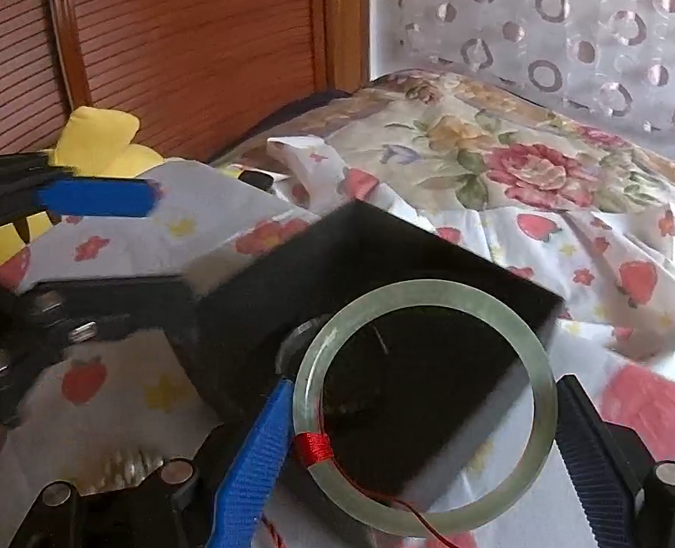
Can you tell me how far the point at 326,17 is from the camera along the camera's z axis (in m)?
1.129

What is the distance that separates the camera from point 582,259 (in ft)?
2.135

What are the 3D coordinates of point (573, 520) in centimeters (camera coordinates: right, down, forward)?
(9.6, 10.8, 15.2)

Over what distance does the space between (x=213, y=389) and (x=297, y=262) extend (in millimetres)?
88

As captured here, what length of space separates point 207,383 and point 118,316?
0.058m

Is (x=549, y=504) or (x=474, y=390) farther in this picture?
(x=474, y=390)

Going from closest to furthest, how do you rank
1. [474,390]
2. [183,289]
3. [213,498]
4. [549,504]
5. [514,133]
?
1. [213,498]
2. [183,289]
3. [549,504]
4. [474,390]
5. [514,133]

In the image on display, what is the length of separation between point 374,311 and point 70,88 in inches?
33.88

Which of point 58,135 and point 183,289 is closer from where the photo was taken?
point 183,289

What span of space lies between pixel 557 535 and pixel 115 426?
22.5 centimetres

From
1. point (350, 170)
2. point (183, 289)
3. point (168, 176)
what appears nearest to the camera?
point (183, 289)

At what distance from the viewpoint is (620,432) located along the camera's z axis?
0.077 metres

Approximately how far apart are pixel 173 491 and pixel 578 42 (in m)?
1.960

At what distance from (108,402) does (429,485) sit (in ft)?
0.608

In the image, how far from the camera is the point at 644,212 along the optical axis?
717mm

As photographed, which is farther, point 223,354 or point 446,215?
point 446,215

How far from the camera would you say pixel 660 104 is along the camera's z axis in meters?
1.355

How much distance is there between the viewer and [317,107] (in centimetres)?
115.1

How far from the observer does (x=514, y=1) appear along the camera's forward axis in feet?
5.004

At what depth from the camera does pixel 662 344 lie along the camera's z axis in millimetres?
457

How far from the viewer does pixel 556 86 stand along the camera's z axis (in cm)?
163.3

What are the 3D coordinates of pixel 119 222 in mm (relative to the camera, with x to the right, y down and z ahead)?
(-199, -45, 368)

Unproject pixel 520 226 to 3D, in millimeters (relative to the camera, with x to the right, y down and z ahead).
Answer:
(315, -83, 729)
